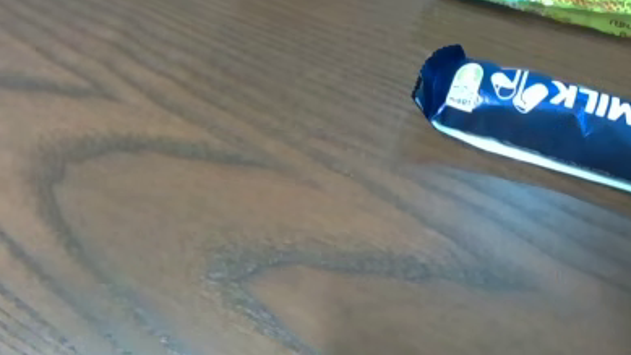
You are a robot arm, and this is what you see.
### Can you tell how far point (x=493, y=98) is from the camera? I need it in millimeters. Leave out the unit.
194

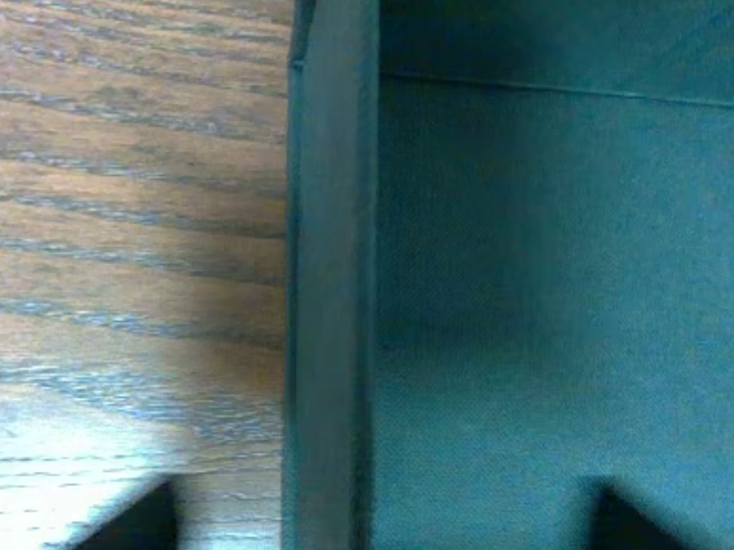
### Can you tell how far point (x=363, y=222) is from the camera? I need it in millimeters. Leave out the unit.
69

